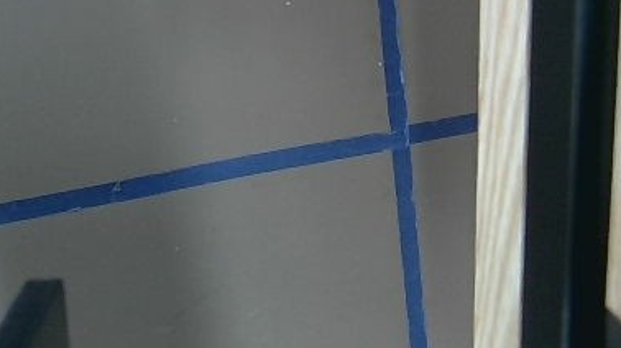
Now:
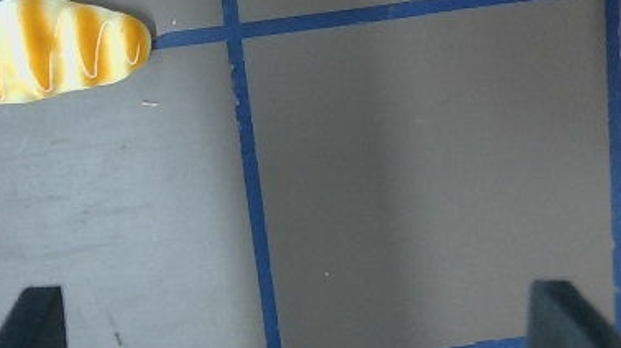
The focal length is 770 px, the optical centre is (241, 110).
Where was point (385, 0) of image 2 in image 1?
[105, 179]
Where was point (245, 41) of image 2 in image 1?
out of view
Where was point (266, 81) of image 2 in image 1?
out of view
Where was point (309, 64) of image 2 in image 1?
[5, 270]
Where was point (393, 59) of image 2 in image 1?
[122, 254]
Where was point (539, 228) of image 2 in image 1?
out of view
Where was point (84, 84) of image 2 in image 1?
out of view
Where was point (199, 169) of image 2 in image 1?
out of view
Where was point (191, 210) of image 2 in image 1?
out of view
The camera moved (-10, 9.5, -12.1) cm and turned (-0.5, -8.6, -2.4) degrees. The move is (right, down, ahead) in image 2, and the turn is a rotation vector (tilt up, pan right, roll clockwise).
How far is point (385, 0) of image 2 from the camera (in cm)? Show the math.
Match in image 1: (105, 179)
Lens distortion: small
Without the rotation = (105, 179) rotated by (0.5, 8.6, 2.4) degrees = (219, 168)
Parallax in y = 168 - 0 = 168 px
Pixels from centre = 168 - 110 = 58 px
Depth = (focal length × move down - pixels from centre × move ahead) / parallax = (770 × 9.5 - 58 × (-12.1)) / 168 = (7315 - (-701.8)) / 168 = 8016.8 / 168 = 47.7 cm
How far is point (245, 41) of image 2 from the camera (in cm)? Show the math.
Match in image 1: out of view, so can't triangulate
Depth ≈ 48.1 cm
